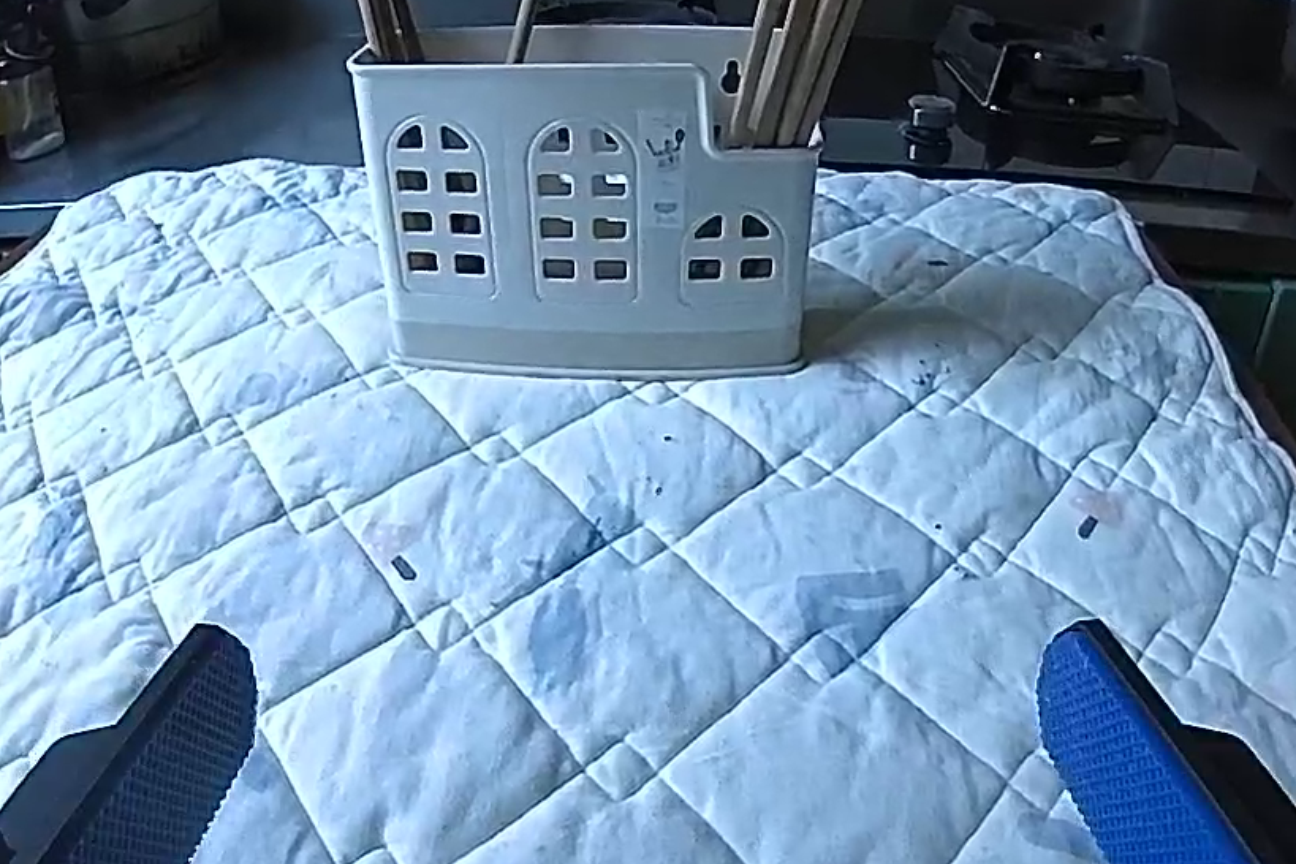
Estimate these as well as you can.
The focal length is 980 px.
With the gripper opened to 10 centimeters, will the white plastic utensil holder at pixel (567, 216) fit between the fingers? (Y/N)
N
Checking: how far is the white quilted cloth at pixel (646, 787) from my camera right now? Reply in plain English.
Depth: 25.9 centimeters.
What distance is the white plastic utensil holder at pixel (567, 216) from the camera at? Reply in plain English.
39.7 centimeters.
